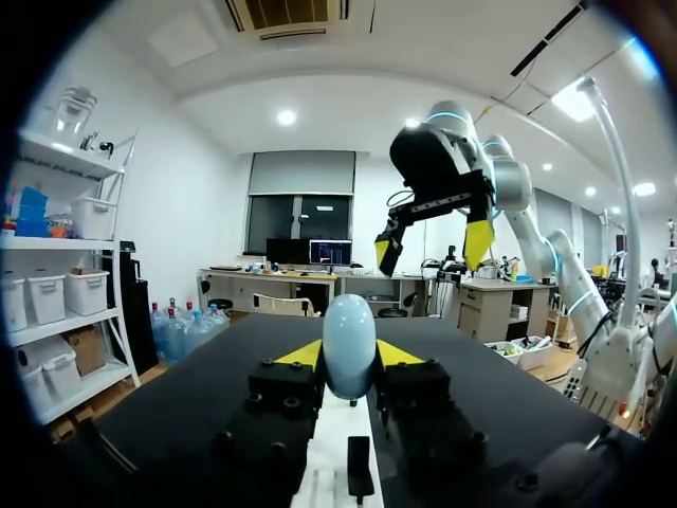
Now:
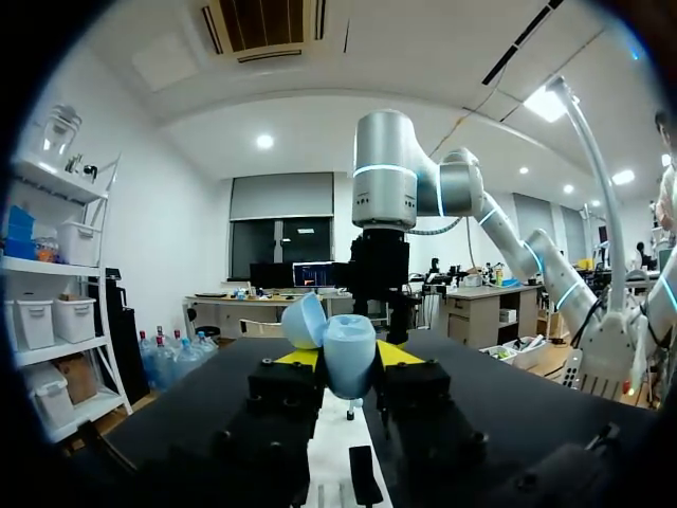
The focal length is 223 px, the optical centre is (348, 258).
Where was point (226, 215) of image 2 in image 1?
[245, 189]
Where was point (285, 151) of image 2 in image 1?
[307, 128]
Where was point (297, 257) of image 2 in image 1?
[315, 234]
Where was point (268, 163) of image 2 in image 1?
[289, 139]
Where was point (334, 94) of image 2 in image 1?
[359, 74]
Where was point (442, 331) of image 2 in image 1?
[453, 321]
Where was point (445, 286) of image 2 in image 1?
[460, 275]
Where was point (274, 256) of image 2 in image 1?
[291, 232]
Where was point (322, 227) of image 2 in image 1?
[341, 205]
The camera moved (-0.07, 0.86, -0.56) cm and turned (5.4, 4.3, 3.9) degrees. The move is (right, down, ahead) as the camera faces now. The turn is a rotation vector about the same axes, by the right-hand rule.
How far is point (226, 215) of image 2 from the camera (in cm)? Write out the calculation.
In image 1: (245, 189)
Lens distortion: too large to triangulate
Depth by eye ~ 295.2 cm
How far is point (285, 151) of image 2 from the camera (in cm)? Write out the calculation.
In image 1: (307, 128)
Lens distortion: too large to triangulate
Depth by eye ~ 243.2 cm
